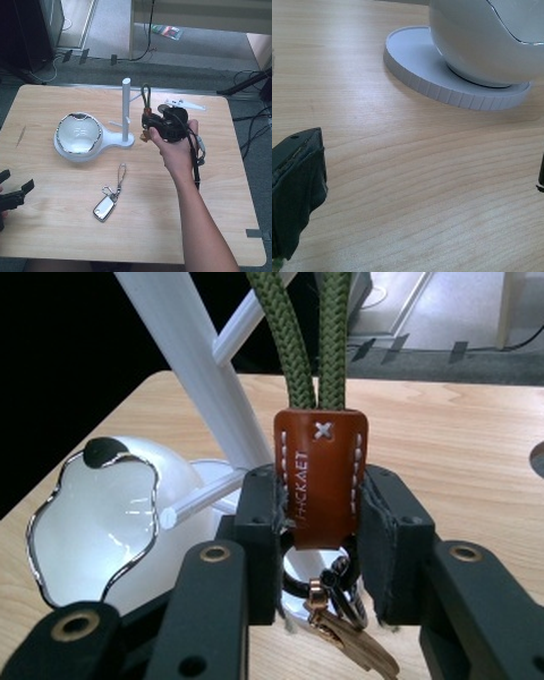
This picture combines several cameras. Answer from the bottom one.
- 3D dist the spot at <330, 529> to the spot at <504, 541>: 0.202 meters
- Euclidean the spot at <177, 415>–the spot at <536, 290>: 1.721 meters
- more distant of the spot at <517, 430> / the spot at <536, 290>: The spot at <536, 290>
